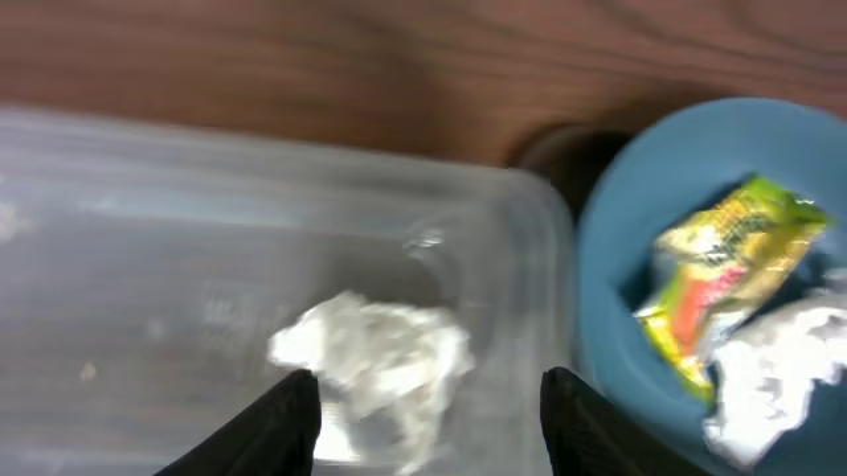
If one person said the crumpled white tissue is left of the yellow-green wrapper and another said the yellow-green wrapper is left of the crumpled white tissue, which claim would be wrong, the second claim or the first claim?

The second claim.

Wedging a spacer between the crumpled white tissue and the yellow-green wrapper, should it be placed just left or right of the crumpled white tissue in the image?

Right.

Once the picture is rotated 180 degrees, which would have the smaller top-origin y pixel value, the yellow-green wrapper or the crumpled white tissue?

The crumpled white tissue.

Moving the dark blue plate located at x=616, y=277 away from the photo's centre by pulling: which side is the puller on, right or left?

Right.

